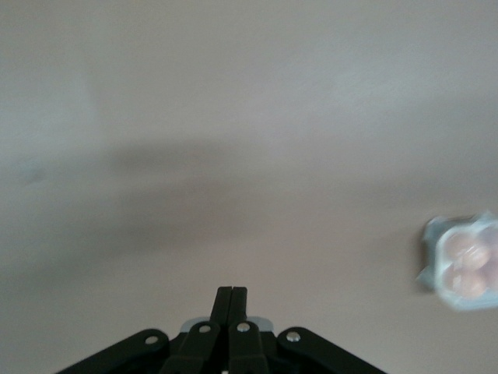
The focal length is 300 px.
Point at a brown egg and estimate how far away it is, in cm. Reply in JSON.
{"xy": [468, 284], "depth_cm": 37.1}
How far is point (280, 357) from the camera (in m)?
0.107
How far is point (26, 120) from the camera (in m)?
0.336
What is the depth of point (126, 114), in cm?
34.3
